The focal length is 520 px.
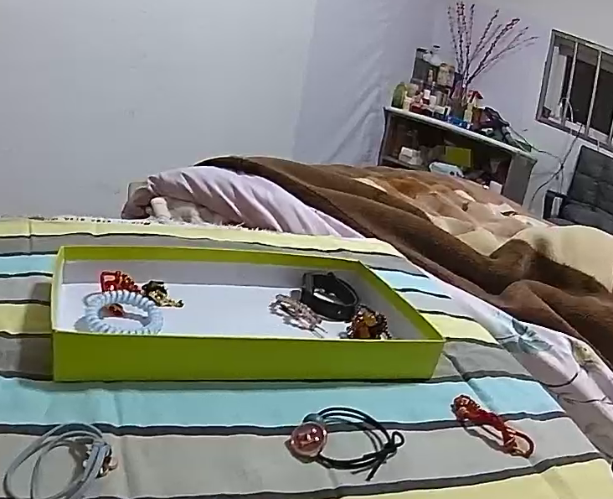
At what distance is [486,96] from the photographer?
2.701 metres

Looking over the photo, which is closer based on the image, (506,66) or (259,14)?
(259,14)

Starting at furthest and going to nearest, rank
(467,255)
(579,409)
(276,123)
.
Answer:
1. (276,123)
2. (467,255)
3. (579,409)

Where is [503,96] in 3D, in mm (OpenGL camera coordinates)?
(1127, 884, -2654)

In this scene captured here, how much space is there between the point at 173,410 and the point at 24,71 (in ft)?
4.135

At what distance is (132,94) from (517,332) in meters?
1.284

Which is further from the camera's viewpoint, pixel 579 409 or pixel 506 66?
pixel 506 66

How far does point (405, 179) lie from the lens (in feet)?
4.175

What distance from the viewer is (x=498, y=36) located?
260.3 cm

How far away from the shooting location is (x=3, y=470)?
195mm

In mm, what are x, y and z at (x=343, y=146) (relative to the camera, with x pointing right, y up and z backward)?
(193, 494, -2443)

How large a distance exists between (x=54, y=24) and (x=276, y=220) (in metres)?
0.938

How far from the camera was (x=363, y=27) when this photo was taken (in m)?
2.279

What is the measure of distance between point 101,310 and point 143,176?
4.365 feet

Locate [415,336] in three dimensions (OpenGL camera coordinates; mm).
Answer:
(90, -66, -411)

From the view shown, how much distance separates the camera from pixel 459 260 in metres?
0.863

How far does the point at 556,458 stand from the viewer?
325 millimetres

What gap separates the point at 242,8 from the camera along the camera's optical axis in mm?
1699

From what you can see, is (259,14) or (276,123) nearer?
(259,14)

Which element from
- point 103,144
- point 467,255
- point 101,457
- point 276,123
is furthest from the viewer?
point 276,123

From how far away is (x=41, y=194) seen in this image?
1337 mm

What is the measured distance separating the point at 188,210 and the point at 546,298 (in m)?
0.609

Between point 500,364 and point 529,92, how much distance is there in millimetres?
2588
